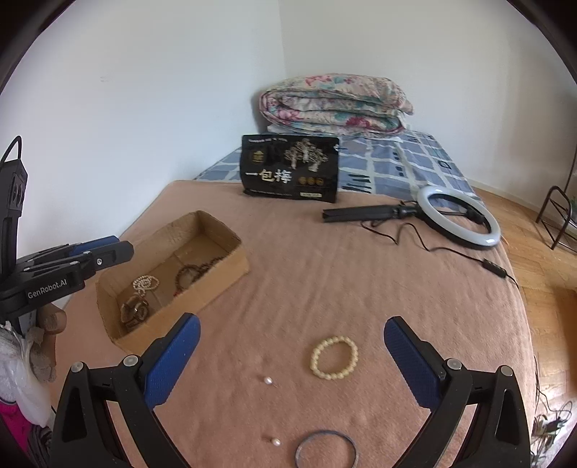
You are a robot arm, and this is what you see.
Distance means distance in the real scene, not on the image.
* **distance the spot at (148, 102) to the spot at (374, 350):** 31.9 in
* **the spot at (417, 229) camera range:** 16.5 in
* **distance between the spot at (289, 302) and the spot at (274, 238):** 5.9 in
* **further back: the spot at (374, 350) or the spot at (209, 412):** the spot at (374, 350)
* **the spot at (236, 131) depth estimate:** 35.6 in
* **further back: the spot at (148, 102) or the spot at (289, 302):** the spot at (148, 102)
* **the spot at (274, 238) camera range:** 16.9 in
